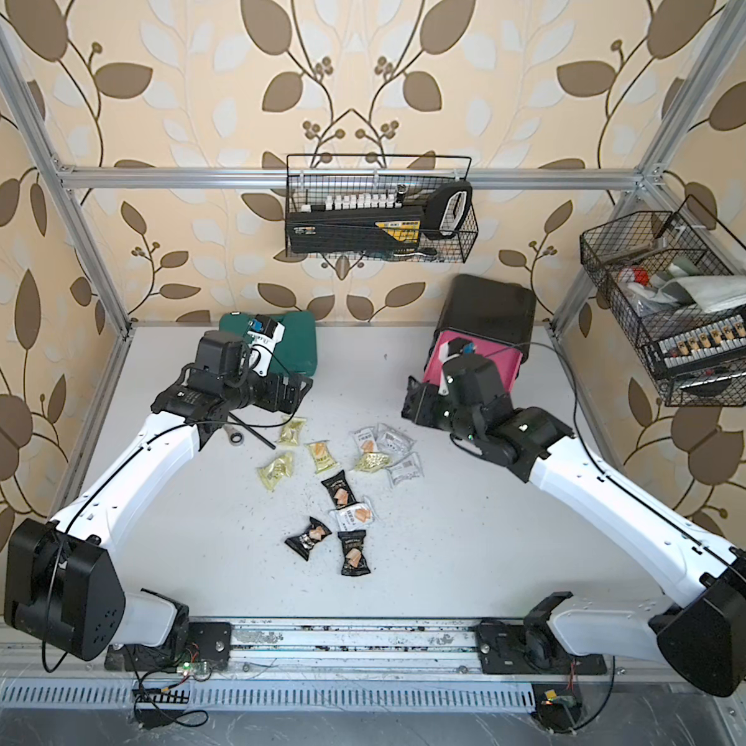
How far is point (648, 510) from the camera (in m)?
0.459
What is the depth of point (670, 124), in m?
0.842
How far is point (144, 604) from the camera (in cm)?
57.4
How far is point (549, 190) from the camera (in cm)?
97.0
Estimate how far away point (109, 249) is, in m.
1.094
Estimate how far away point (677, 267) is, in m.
0.767
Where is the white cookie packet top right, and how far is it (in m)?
(390, 441), 0.982 m
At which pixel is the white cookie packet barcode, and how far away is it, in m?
(411, 467), 0.950 m
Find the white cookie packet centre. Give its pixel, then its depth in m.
(355, 516), 0.882 m
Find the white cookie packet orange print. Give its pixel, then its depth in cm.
(365, 437), 99.3 cm
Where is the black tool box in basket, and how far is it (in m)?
(342, 224), 0.834 m
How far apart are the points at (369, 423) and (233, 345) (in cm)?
49.1
